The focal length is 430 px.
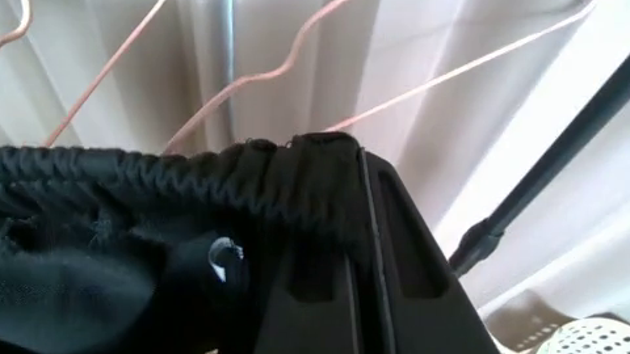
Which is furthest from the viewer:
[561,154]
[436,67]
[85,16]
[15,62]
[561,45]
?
[15,62]

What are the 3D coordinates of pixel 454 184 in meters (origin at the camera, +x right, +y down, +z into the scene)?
(0.227, 0.012, 0.690)

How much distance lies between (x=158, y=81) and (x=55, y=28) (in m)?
0.180

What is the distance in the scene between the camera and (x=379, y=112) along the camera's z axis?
0.636 metres

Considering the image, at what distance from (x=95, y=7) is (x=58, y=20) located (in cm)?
13.5

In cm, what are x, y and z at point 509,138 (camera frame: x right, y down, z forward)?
(26.4, -5.2, 57.6)

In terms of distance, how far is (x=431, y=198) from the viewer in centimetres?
76.0

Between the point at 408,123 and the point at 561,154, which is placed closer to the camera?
the point at 561,154

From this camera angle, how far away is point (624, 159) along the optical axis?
0.575 meters

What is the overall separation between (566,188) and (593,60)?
271mm

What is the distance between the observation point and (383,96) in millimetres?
606

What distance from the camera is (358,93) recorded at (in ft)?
1.931

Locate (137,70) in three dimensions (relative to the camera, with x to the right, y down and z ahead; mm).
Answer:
(-298, -180, 721)

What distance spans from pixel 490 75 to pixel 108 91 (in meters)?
0.680

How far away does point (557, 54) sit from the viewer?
462mm

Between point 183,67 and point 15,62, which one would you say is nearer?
point 183,67

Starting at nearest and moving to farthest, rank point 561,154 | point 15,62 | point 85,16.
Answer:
point 561,154
point 85,16
point 15,62

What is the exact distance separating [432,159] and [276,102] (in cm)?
27.4

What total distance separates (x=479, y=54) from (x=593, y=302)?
65.3 centimetres

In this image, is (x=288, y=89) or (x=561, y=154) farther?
(x=288, y=89)

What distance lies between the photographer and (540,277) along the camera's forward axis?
2.687ft

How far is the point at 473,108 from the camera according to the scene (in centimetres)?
58.9

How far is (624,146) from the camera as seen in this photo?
565 mm
